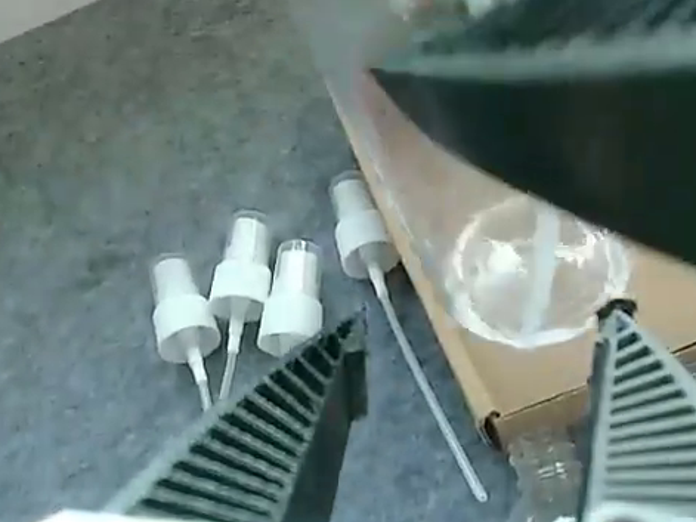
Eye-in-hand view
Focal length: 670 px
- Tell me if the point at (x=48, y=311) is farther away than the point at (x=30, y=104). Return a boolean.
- False
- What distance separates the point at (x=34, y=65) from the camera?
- 0.396 meters.
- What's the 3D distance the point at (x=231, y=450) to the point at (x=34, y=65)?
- 0.369 meters.
